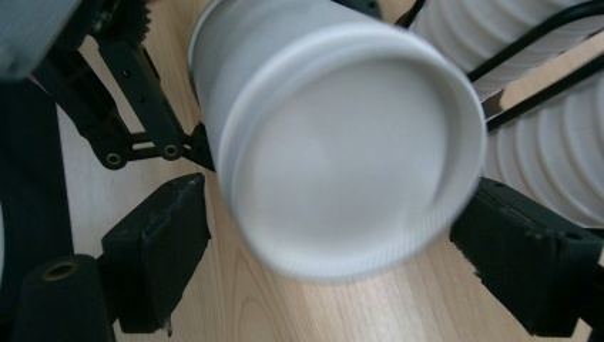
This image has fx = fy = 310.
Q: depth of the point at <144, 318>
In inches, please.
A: 2.6
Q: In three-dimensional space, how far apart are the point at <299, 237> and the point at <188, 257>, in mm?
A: 34
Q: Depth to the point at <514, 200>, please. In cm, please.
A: 8.5
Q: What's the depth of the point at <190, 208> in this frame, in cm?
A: 8.7
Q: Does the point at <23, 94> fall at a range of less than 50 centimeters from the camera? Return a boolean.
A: true
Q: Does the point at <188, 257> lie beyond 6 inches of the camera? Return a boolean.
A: false
